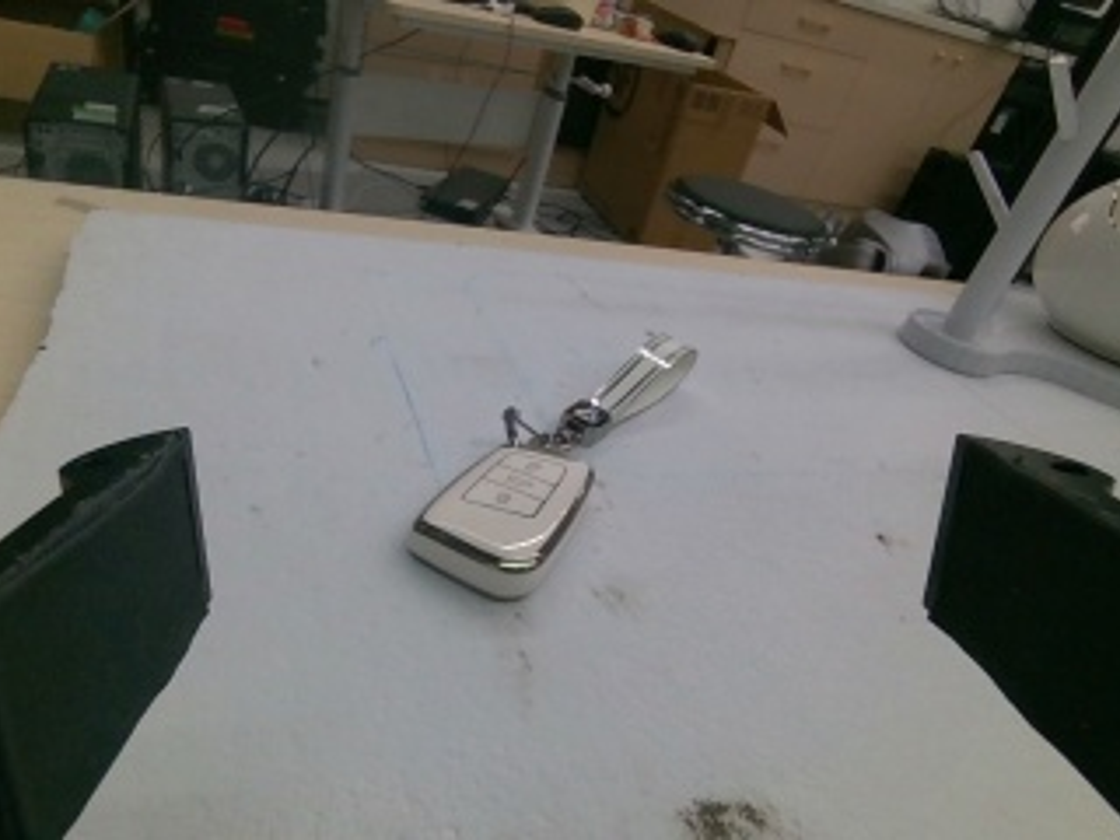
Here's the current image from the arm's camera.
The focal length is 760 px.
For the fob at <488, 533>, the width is 0.038 m.
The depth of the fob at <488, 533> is 0.222 m.
